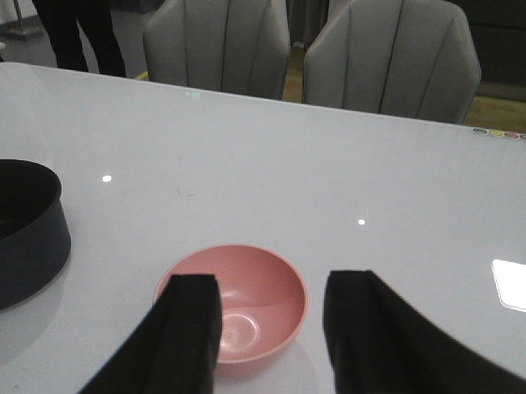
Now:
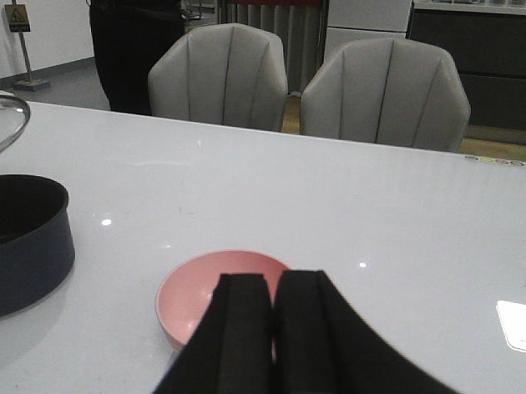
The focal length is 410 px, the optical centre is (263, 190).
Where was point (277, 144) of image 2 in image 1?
[279, 114]
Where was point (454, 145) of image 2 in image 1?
[462, 112]
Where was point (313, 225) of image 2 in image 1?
[315, 209]
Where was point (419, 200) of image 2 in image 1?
[424, 180]
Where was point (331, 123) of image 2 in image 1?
[335, 85]
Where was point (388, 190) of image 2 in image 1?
[393, 169]
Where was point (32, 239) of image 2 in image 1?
[23, 237]
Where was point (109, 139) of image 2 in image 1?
[103, 107]
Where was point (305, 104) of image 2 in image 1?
[309, 65]
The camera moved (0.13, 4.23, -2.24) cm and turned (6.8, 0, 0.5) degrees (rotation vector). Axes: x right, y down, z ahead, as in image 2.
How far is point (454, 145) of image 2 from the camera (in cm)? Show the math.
Same point in image 1: (462, 112)
Lens distortion: small
Corrected for the turn = (462, 112) rotated by (-6.8, 0, -0.5) degrees = (458, 160)
Parallax in y = 160 - 145 = 15 px
Pixels from centre = 160 - 190 = -30 px
Depth = (focal length * move down - pixels from centre * move ahead) / parallax = (410 * 4.23 - (-30) * (-2.24)) / 15 = (1734.3 - 67.2) / 15 = 1667.1 / 15 = 111.1 cm
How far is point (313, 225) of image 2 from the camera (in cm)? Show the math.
Same point in image 1: (315, 209)
Lens distortion: small
Corrected for the turn = (315, 209) rotated by (-6.8, 0, -0.5) degrees = (316, 258)
Parallax in y = 258 - 225 = 33 px
Pixels from centre = 258 - 190 = 68 px
Depth = (focal length * move down - pixels from centre * move ahead) / parallax = (410 * 4.23 - 68 * (-2.24)) / 33 = (1734.3 - (-152.32)) / 33 = 1886.62 / 33 = 57.2 cm
